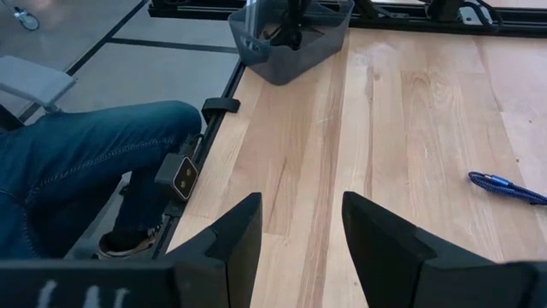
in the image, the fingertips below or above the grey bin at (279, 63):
below
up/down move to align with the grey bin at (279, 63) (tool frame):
38 mm up
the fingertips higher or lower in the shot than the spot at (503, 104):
lower
